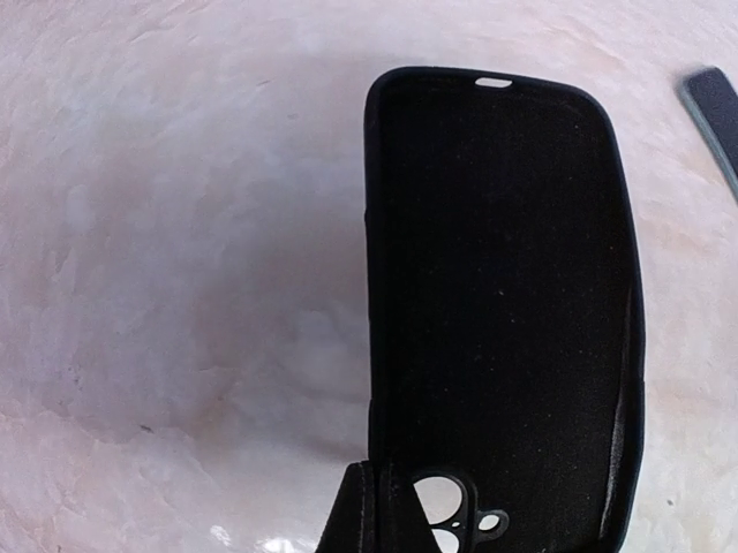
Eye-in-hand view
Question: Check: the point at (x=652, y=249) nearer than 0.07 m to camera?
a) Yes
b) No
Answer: b)

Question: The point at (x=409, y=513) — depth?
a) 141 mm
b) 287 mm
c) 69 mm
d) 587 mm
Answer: c)

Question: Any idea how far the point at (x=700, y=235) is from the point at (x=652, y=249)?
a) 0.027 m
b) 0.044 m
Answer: b)

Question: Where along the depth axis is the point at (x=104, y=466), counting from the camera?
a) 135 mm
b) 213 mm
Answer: a)

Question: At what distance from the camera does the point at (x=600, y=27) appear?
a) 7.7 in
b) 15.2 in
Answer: a)

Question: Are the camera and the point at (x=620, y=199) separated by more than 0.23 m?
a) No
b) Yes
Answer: a)

